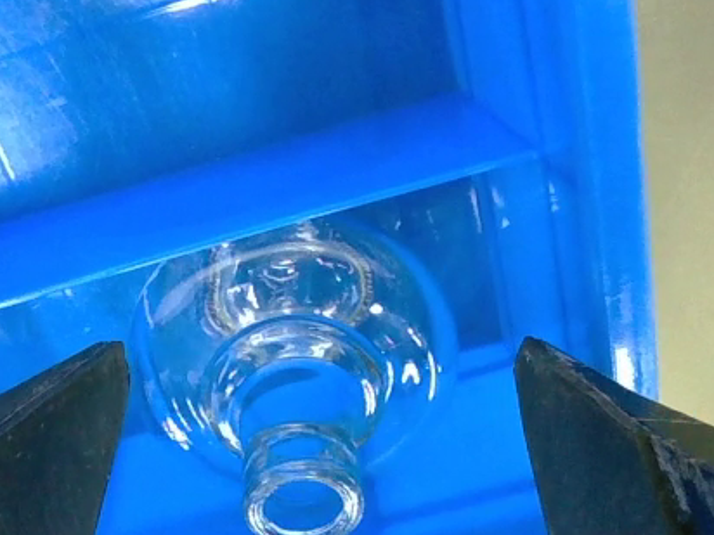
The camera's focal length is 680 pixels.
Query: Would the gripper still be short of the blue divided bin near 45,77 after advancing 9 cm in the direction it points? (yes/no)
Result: no
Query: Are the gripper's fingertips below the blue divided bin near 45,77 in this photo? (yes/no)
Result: yes
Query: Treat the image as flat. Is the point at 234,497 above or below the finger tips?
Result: below
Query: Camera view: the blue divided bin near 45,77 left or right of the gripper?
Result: left
